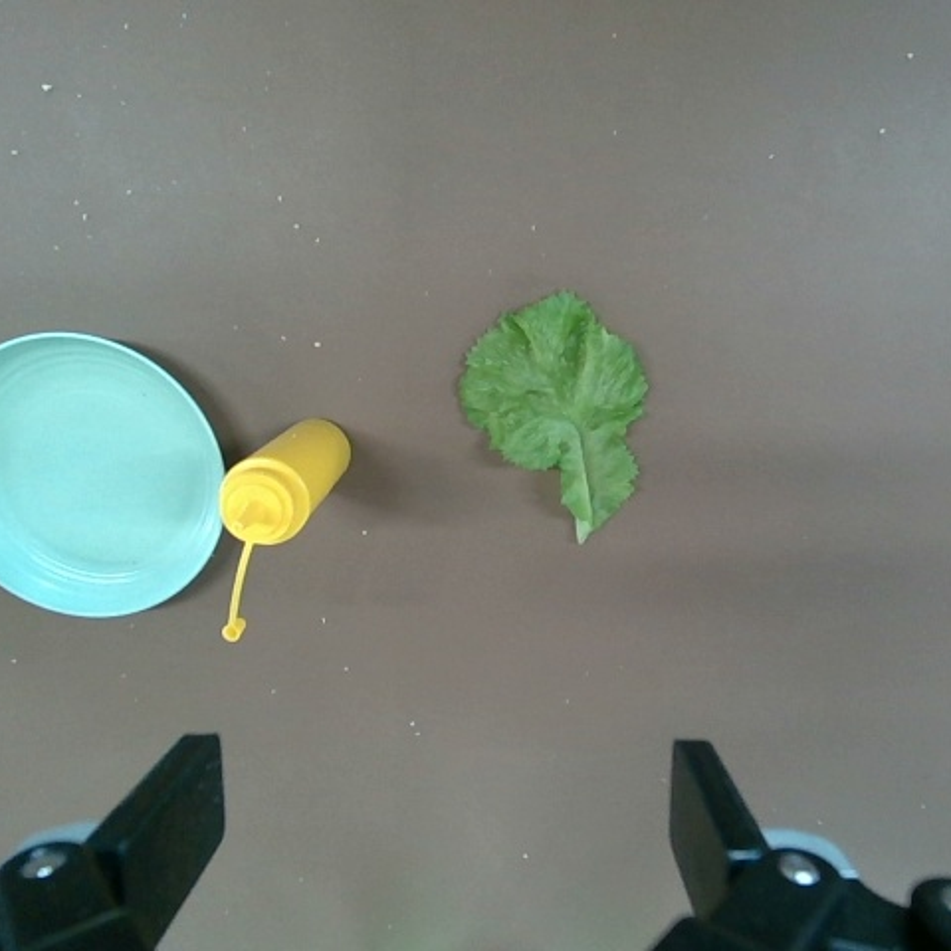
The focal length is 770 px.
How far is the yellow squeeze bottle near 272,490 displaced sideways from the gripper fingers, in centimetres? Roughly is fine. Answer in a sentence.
Measured left/right from the fingertips, the yellow squeeze bottle near 272,490 sits 10 cm left.

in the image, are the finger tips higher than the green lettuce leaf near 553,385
No.

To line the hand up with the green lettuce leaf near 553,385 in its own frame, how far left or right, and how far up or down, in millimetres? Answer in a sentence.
The sideways and vertical offset from the gripper's axis to the green lettuce leaf near 553,385 is 48 mm right and 81 mm up.

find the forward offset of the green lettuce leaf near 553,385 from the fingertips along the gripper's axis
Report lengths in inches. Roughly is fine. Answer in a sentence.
For the fingertips to be even with the green lettuce leaf near 553,385, the arm must advance 14 in.

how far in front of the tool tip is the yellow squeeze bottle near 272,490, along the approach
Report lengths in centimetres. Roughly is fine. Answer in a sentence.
The approach depth from the fingertips to the yellow squeeze bottle near 272,490 is about 23 cm.

